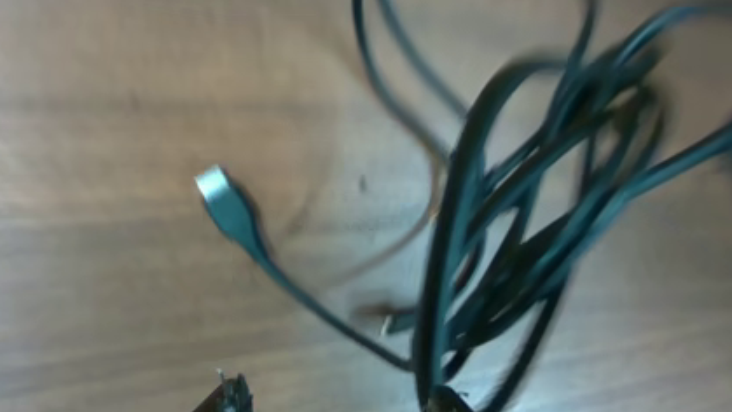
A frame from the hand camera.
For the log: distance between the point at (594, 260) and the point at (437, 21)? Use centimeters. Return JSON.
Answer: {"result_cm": 21.8}
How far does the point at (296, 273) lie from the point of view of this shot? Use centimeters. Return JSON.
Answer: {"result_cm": 31.6}
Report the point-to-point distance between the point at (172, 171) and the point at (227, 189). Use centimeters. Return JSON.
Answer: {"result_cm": 3.0}
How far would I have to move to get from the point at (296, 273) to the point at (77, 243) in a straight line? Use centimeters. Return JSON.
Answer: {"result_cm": 11.3}
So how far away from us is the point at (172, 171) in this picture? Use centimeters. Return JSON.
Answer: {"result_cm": 28.1}
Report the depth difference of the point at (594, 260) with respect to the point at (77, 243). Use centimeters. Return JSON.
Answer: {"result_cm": 17.2}
